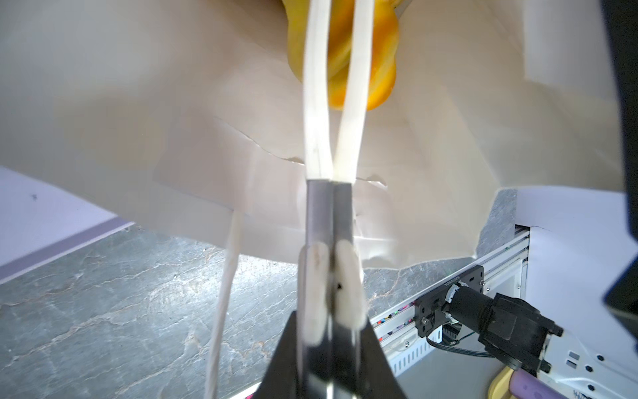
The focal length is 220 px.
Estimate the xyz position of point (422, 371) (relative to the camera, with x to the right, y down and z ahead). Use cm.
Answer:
(19.0, 31.3, 42.9)

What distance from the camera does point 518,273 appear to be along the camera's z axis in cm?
57.3

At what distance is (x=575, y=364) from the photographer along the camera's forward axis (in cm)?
27.2

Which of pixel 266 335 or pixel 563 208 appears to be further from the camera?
pixel 563 208

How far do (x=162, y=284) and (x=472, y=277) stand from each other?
1.731ft

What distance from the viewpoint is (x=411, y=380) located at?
415 millimetres

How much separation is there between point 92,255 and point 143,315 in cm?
6.7

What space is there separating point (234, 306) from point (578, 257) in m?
0.734

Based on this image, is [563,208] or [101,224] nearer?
[101,224]

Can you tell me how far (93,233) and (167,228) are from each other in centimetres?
5.1

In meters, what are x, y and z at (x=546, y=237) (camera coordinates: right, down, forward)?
(0.555, 0.095, 0.556)

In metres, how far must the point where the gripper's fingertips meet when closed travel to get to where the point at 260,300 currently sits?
0.193

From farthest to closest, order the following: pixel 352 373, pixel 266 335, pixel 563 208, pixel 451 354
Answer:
pixel 563 208 → pixel 451 354 → pixel 266 335 → pixel 352 373

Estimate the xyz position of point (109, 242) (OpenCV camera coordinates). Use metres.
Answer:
(-0.184, 0.037, 0.193)

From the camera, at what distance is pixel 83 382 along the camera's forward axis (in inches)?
7.72

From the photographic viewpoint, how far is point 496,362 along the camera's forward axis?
568 mm

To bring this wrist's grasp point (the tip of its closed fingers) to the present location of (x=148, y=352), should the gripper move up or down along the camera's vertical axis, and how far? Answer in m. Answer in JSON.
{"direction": "down", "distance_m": 0.090}

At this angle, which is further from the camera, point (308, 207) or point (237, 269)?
point (237, 269)

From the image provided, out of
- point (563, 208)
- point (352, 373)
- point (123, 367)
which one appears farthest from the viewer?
point (563, 208)

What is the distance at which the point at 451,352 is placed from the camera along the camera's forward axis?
46.6cm

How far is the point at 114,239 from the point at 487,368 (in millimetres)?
773

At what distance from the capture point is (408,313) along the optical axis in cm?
39.2

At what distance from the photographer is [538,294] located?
59.0 cm

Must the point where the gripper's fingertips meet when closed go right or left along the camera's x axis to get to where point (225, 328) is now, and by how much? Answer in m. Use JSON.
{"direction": "left", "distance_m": 0.107}

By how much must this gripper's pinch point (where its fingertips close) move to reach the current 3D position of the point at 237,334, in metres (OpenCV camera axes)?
(-0.096, 0.095, 0.160)

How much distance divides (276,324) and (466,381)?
0.512 m

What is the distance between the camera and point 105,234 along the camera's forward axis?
182 mm
